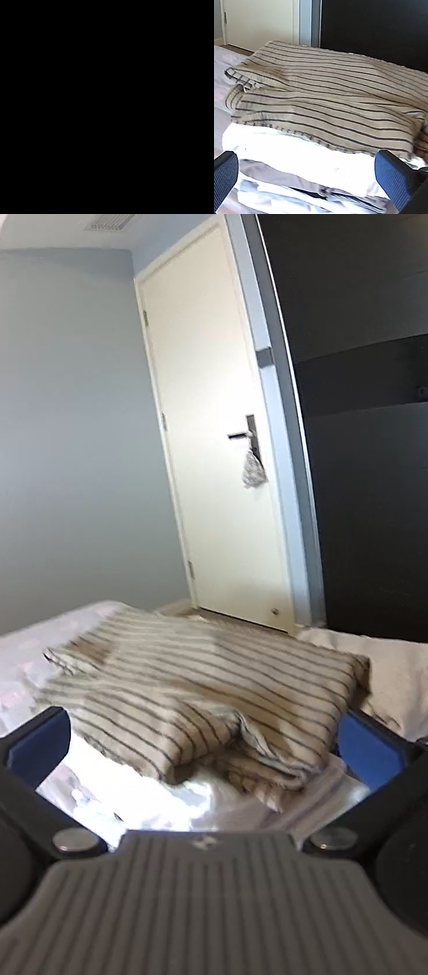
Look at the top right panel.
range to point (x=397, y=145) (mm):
288
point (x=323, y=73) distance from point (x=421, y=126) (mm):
151
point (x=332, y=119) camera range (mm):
338
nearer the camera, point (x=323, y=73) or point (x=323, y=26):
point (x=323, y=73)
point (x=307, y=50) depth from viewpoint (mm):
459
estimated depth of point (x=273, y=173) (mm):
397
